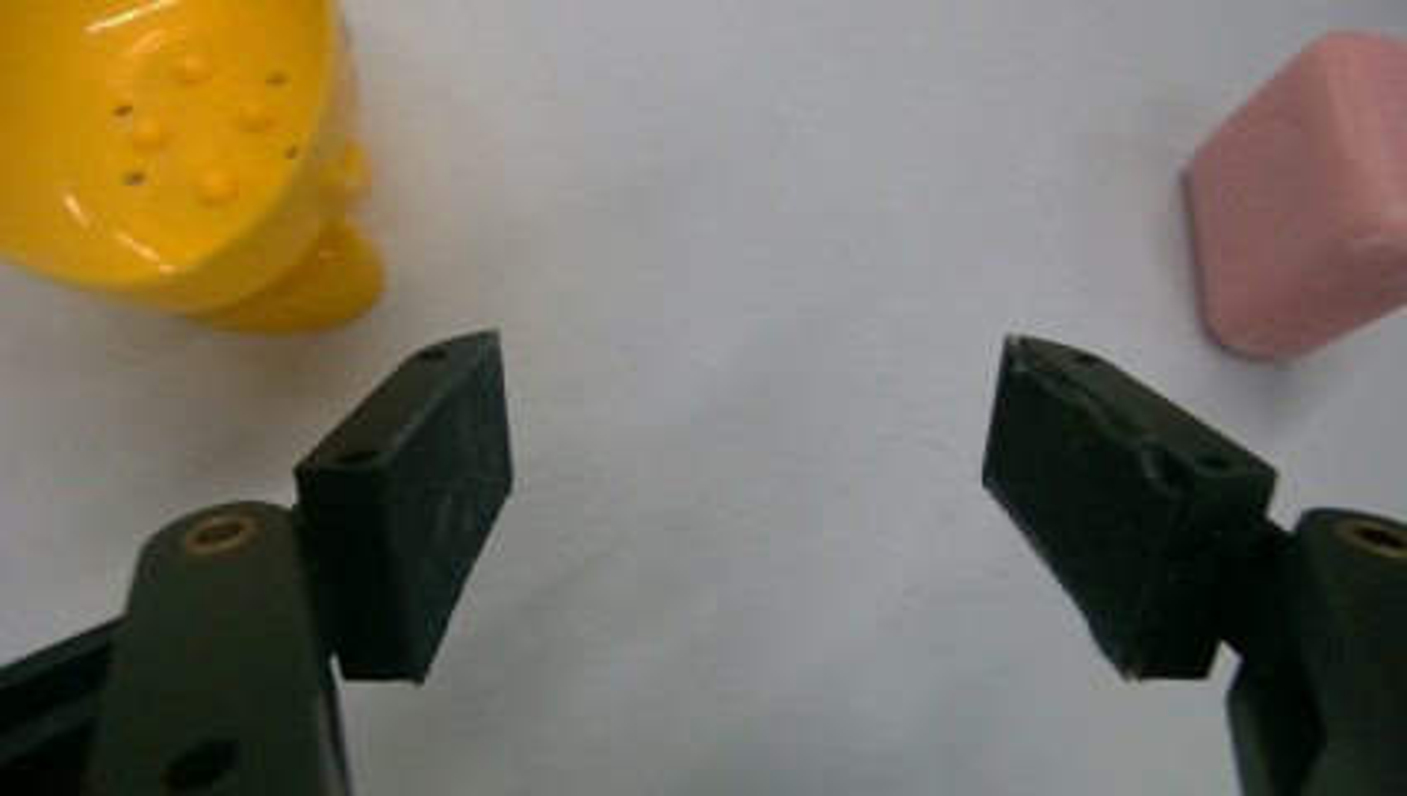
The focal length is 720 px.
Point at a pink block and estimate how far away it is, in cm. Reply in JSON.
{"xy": [1302, 190], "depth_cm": 18.1}
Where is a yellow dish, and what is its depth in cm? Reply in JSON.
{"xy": [174, 150], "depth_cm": 15.6}
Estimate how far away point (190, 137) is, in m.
0.158
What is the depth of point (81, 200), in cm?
14.7
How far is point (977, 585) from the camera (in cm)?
16.1
